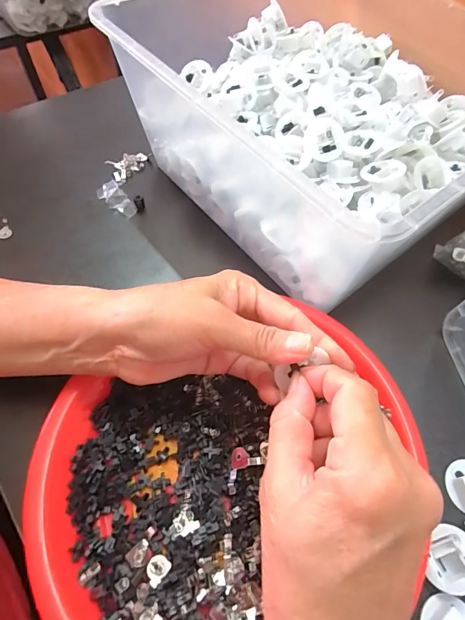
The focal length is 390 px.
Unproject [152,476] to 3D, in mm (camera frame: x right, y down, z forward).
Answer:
(-49, 103, 258)

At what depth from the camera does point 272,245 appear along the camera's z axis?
30.0 centimetres

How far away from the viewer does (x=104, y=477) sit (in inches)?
9.85

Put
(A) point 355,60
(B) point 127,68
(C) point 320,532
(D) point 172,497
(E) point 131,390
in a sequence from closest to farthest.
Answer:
(C) point 320,532 → (D) point 172,497 → (E) point 131,390 → (B) point 127,68 → (A) point 355,60

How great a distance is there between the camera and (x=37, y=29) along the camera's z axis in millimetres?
524

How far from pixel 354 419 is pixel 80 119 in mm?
442

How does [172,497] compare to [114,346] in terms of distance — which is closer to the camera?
[114,346]

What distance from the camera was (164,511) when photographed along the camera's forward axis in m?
0.247

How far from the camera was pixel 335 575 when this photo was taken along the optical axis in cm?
14.6

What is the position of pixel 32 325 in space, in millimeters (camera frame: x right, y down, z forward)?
(-115, 8, 234)

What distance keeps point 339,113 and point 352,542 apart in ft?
0.989

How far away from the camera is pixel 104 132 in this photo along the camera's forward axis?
42.7cm

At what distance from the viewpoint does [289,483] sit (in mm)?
175

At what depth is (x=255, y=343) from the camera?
8.31 inches

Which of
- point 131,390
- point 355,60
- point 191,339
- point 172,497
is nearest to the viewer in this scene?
point 191,339

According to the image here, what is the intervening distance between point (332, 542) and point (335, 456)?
0.094 feet

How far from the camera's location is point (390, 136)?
0.976ft

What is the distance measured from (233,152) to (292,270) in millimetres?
110

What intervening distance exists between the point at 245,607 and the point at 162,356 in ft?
0.465

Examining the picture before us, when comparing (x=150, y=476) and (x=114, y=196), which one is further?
(x=114, y=196)

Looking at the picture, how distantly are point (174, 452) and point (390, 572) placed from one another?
0.153 m

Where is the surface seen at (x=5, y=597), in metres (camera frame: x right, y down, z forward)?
(-0.169, 0.214, 0.324)

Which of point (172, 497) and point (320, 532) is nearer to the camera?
point (320, 532)
